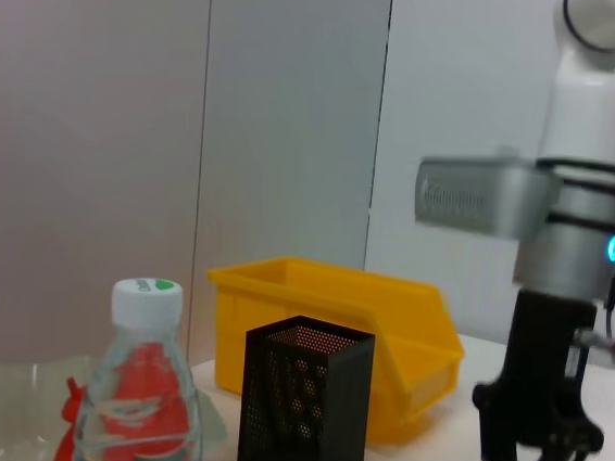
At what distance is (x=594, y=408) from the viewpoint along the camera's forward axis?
0.71 metres

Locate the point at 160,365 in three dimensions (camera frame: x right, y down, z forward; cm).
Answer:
(-6.7, 6.1, 30.1)

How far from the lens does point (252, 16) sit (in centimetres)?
72.1

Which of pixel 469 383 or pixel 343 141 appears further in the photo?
pixel 343 141

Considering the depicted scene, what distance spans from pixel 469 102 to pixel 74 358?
656mm

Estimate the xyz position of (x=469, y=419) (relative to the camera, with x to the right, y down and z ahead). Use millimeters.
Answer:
(156, 183, 646)

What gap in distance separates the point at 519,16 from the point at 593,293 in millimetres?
610

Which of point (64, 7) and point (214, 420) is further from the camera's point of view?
point (64, 7)

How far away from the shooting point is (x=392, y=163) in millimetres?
1016

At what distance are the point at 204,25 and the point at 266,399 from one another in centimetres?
38.0

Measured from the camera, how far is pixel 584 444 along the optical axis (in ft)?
1.33

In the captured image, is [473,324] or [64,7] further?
[473,324]

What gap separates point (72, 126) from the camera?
0.54 meters

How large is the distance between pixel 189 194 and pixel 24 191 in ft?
0.62

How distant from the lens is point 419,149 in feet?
3.26

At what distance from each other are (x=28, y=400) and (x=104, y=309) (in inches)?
4.39

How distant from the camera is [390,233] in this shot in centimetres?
102.8

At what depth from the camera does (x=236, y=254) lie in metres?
0.76

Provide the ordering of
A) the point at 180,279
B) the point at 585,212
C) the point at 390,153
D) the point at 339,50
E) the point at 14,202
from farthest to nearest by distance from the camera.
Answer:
the point at 390,153 > the point at 339,50 > the point at 180,279 > the point at 14,202 > the point at 585,212

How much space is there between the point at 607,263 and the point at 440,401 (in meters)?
0.31

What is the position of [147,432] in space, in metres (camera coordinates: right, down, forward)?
(-0.072, 0.090, 0.297)

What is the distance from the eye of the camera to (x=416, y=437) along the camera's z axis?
592mm

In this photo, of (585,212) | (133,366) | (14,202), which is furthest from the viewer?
(14,202)
